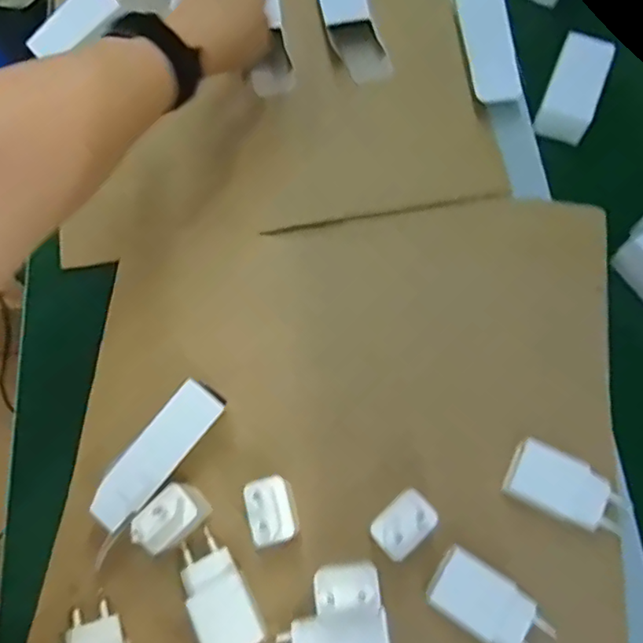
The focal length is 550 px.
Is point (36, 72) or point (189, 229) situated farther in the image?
point (189, 229)

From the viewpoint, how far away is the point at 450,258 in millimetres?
492

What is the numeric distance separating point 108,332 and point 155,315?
39 millimetres

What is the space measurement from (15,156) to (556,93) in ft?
1.421

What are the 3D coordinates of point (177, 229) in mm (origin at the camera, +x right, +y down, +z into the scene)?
(-123, -79, 473)

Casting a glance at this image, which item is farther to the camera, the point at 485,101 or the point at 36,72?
the point at 485,101

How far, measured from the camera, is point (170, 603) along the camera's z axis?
1.305 ft

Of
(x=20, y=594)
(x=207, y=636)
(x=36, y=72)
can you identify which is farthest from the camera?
(x=20, y=594)

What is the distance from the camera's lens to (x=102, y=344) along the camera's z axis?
0.441 m

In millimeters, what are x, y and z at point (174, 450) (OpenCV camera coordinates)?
(-100, 87, 376)

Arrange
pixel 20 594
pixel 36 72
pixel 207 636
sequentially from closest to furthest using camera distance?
pixel 36 72
pixel 207 636
pixel 20 594

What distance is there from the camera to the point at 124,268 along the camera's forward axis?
46.5 cm

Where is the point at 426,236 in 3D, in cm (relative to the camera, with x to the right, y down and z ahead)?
(9.3, -7.5, 49.1)

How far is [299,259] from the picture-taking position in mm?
486

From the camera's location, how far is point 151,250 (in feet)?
1.535

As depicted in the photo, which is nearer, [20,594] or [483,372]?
[20,594]

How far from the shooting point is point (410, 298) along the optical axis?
0.498 m

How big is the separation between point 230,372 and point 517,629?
0.281 meters

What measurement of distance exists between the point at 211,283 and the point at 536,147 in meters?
0.308

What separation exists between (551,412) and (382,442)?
5.52 inches

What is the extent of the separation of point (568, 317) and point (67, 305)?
1.380 ft

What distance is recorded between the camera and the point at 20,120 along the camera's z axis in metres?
0.269

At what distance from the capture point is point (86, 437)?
424mm
